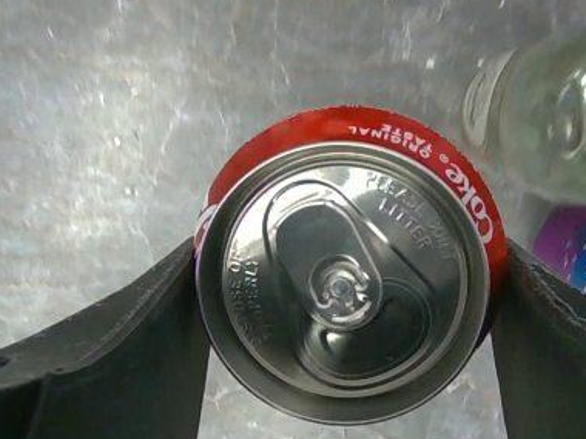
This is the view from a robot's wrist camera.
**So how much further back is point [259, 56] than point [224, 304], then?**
18.3 centimeters

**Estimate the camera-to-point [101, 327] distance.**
9.6 centimeters

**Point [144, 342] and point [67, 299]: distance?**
25.4 centimeters

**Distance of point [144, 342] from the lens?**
9.6 centimeters

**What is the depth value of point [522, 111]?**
20.1 centimeters

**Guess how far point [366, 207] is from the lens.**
11.2 centimeters

